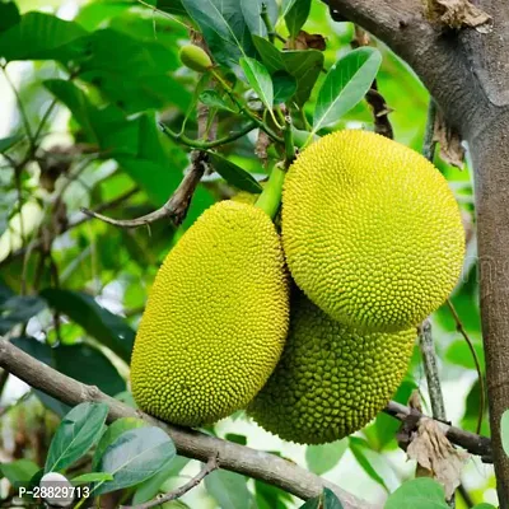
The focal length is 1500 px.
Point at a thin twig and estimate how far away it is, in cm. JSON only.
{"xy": [476, 365], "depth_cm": 253.2}
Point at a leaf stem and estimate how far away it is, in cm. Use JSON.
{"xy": [208, 144], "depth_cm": 226.1}
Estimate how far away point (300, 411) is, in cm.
217.3
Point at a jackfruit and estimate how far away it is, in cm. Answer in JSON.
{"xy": [211, 317], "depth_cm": 207.7}
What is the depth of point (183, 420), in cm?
209.5
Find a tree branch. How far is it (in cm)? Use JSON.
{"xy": [449, 430], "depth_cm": 226.1}
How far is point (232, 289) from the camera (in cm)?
210.0
